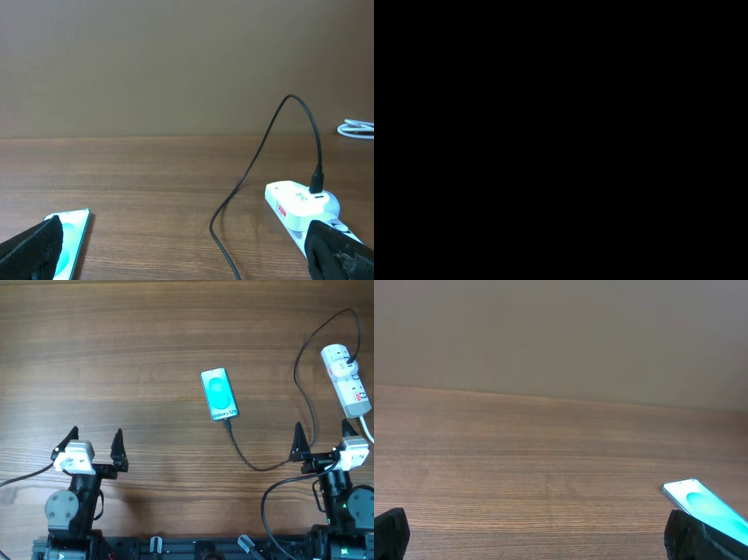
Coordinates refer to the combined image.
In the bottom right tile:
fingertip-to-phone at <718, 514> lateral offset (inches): right by 9
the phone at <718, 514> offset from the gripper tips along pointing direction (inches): 8
